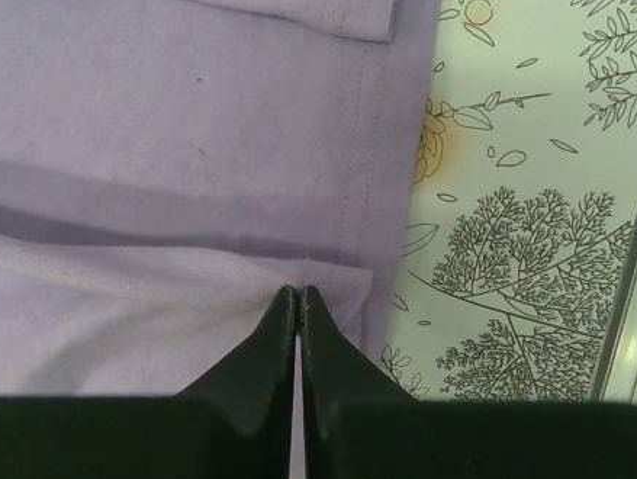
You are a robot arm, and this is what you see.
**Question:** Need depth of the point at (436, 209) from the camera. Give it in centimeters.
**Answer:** approximately 17.9cm

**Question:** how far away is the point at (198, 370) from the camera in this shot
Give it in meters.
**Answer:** approximately 0.192m

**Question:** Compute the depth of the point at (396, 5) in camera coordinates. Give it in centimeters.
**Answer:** approximately 16.2cm

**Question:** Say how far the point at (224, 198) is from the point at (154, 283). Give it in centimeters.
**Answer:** approximately 3.5cm

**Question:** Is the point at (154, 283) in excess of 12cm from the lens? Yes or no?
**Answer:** yes

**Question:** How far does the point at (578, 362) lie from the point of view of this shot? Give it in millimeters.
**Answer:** approximately 184mm

